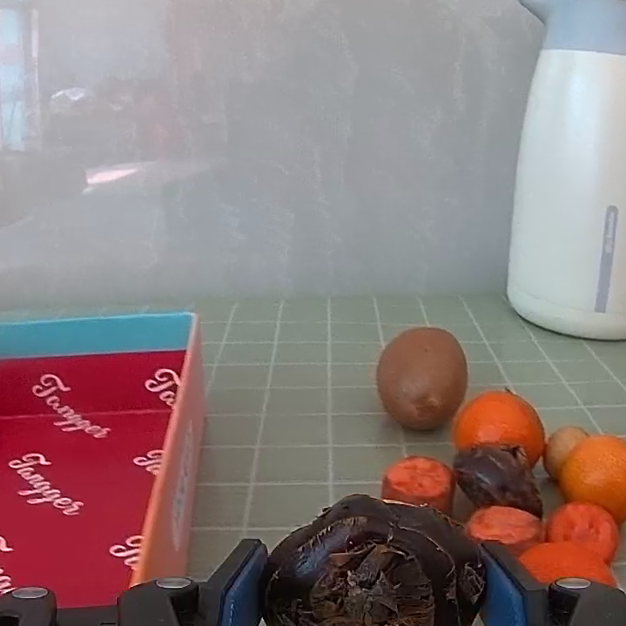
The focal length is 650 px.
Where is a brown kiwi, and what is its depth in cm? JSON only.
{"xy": [419, 375], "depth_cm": 31.5}
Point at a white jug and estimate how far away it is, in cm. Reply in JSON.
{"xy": [598, 179], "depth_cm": 39.9}
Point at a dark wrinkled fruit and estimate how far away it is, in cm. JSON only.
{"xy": [371, 595], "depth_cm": 11.5}
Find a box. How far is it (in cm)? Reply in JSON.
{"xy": [3, 458], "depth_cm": 29.2}
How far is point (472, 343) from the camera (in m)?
0.439
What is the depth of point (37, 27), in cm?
43.6
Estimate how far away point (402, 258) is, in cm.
54.2
